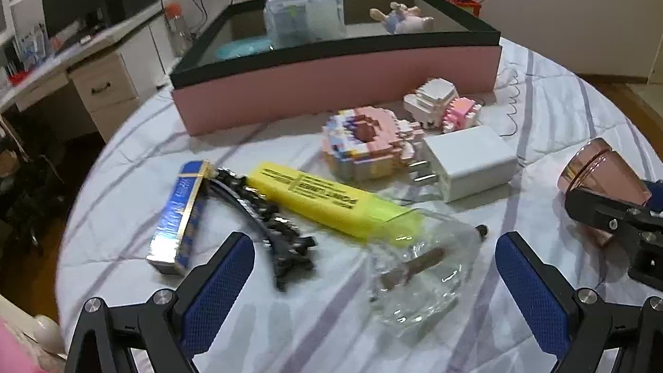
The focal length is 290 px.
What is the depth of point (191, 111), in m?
0.201
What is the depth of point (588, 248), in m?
0.128
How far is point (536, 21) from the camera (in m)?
1.460
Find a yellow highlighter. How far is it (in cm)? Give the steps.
Location: (327, 197)
Edges: (325, 228), (342, 184)
Size in pixels = √((342 − 325)² + (228 − 184)²) = 47 px
Actual size ≈ 2.5 cm
Distance from the camera = focal length × actual size ÷ size in pixels = 290 × 2.5 ÷ 47 = 15.4 cm
